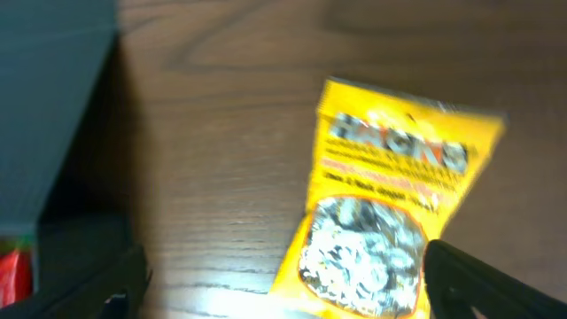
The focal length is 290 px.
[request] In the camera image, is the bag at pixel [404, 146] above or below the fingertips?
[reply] In the camera image, the bag at pixel [404, 146] is above the fingertips.
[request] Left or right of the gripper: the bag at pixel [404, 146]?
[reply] The answer is right.
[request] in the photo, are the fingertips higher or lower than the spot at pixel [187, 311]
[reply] In the photo, the fingertips appear higher than the spot at pixel [187, 311].
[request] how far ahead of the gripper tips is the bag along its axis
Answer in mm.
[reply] Close to 104 mm.
